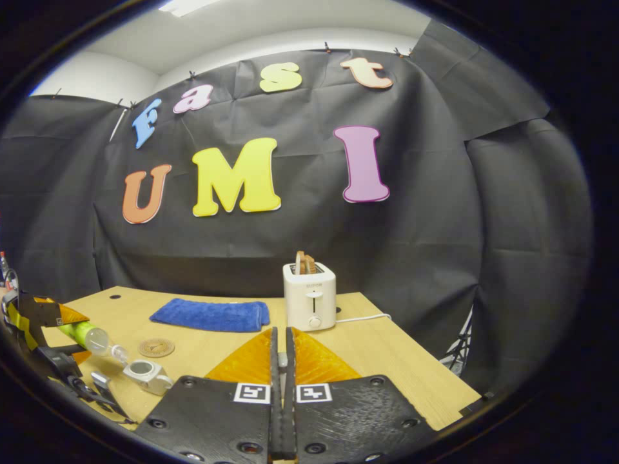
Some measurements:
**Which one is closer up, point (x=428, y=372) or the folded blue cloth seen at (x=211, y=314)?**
Point (x=428, y=372).

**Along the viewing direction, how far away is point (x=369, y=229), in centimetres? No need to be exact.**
~63 centimetres.

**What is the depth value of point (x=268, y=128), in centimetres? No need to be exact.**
~69 centimetres.

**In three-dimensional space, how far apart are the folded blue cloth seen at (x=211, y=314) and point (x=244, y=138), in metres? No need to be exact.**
~0.69 metres.

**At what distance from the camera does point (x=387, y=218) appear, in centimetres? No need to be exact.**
~61 centimetres.

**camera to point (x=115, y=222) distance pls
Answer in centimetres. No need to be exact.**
~71 centimetres.

